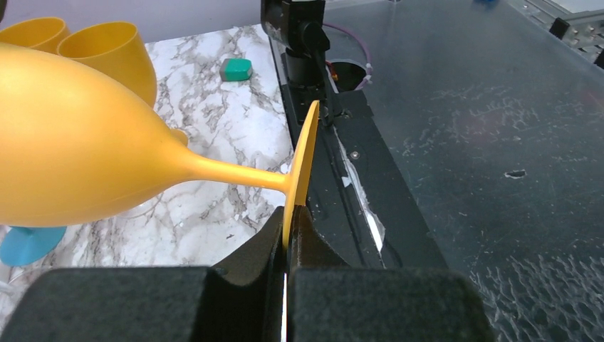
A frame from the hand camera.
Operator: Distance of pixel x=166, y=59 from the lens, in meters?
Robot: 0.621m
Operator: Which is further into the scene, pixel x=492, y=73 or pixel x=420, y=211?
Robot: pixel x=492, y=73
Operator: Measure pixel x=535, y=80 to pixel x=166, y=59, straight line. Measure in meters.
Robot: 0.671m
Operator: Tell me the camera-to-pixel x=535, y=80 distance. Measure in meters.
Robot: 0.490m
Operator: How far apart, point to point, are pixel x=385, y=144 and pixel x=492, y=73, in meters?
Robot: 0.253m
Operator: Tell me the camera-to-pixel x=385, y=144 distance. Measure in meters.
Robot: 0.423m
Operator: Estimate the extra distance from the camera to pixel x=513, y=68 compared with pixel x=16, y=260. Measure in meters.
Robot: 0.159m
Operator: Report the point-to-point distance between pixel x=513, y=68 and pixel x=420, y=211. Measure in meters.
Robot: 0.349m
